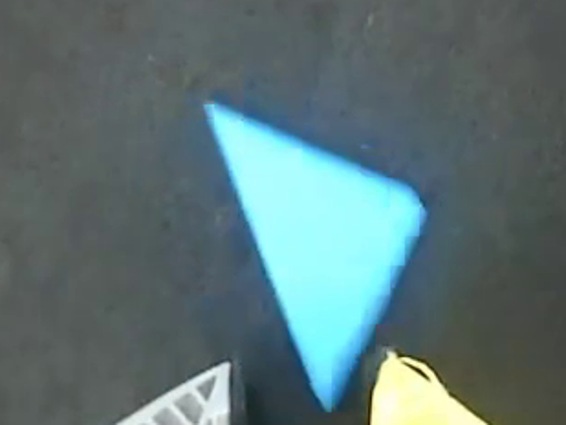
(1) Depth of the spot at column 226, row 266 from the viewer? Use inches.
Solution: 5.0 in
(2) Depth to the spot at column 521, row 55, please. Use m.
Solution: 0.126 m
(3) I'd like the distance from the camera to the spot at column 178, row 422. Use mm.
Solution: 108 mm
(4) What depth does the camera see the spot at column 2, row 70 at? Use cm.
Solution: 12.6 cm
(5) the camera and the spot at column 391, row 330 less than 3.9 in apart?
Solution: No
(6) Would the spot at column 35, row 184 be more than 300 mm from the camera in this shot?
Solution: No
